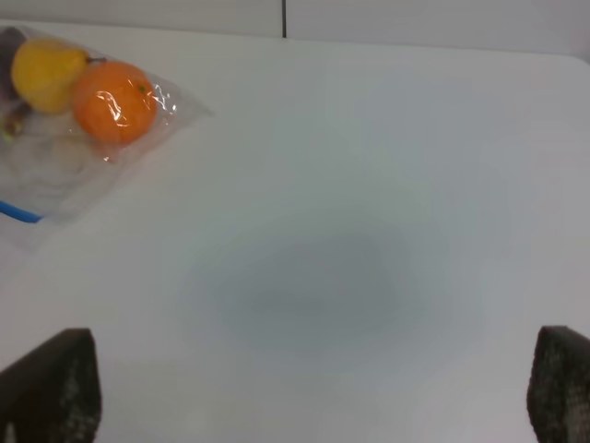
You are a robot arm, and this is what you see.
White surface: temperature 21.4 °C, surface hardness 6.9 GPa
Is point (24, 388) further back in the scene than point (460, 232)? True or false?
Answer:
false
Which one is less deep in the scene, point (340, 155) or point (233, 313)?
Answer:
point (233, 313)
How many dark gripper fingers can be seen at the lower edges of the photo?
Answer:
There are two dark gripper fingers.
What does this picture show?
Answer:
A mostly bare white surface with a clear plastic bag holding an orange item, a yellow item and other things in the upper left corner, and dark gripper fingers at the lower left and right edges.
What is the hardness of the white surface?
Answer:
6.9 GPa
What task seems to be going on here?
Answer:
Possibly reaching for the plastic bag
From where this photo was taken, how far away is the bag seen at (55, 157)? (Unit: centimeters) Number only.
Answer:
52.8
